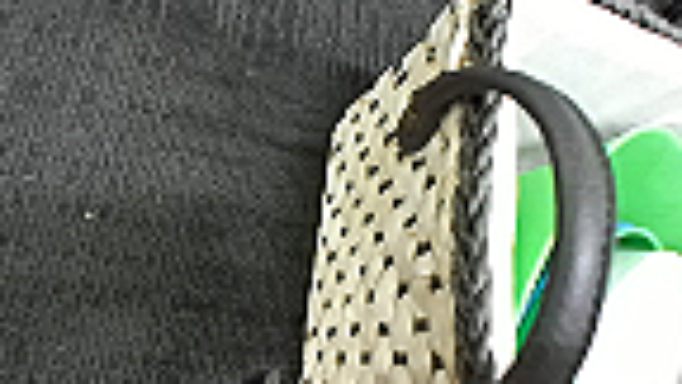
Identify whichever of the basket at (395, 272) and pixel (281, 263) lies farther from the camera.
pixel (281, 263)
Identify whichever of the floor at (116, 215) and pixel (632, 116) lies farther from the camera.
pixel (632, 116)
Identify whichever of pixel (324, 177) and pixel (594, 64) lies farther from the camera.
pixel (324, 177)
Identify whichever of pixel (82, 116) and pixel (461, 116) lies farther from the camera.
pixel (82, 116)
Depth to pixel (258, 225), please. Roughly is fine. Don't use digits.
two hundred eighty-eight millimetres
